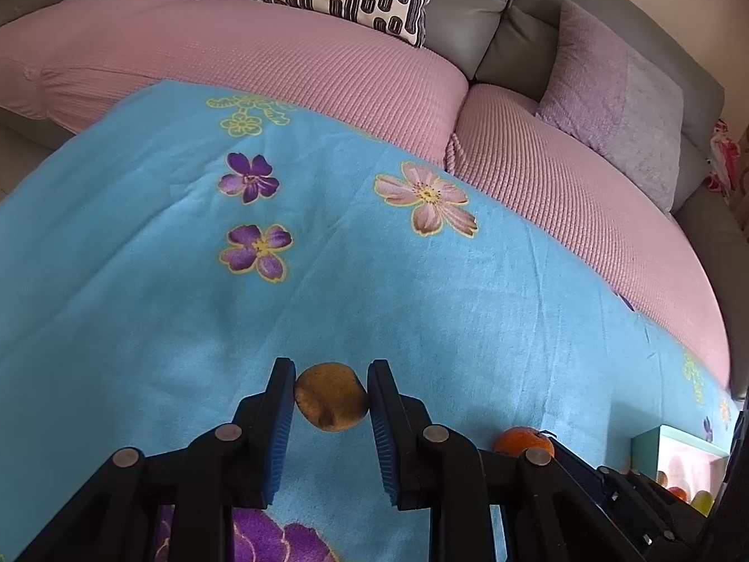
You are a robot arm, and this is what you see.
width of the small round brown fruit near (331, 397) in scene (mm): 23
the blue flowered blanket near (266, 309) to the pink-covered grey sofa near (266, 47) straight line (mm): 400
